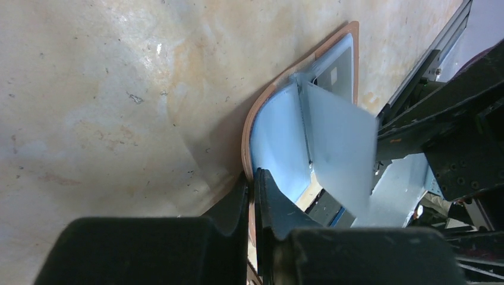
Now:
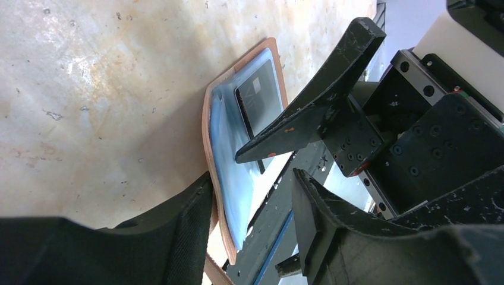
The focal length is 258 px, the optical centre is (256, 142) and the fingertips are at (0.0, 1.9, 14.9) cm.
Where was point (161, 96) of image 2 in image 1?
[236, 84]
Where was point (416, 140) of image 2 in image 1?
out of view
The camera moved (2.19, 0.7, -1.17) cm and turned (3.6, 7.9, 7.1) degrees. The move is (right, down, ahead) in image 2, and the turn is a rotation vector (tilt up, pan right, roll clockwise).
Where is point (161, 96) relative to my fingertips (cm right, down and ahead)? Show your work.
In image 1: (236, 84)
Lens distortion: small
Without the rotation = (236, 84) rotated by (-3.6, -7.9, -7.1) degrees = (194, 105)
Shift in x = 194 - 161 = 33 px
Pixels from centre = 194 - 256 = -62 px
Depth = (focal length × move right - pixels from centre × move ahead) / shift = (258 × 2.19 - (-62) × (-1.17)) / 33 = (565.02 - 72.54) / 33 = 492.48 / 33 = 14.9 cm
Right of the camera = (x - centre x) × depth / focal length = (161 - 256) × 14.9 / 258 = -5.5 cm
Down from the camera = (y - centre y) × depth / focal length = (96 - 142) × 14.9 / 258 = -2.7 cm
From the fingertips = (right, down, depth) - fingertips = (-5.5, -2.7, 14.9) - (0.0, 1.9, 14.9) = (-5.5, -4.6, 0.0) cm
Between the fingers? no
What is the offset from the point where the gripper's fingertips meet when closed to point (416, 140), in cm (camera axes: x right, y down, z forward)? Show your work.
In image 1: out of view, so can't triangulate
Depth by eye ≈ 14.0 cm
Right of the camera = (x - centre x) × depth / focal length = (416 - 256) × 14.0 / 258 = 8.7 cm
Down from the camera = (y - centre y) × depth / focal length = (140 - 142) × 14.0 / 258 = -0.1 cm
From the fingertips = (right, down, depth) - fingertips = (8.7, -0.1, 14.0) - (0.0, 1.9, 14.9) = (8.7, -2.0, -0.9) cm
Between the fingers? no
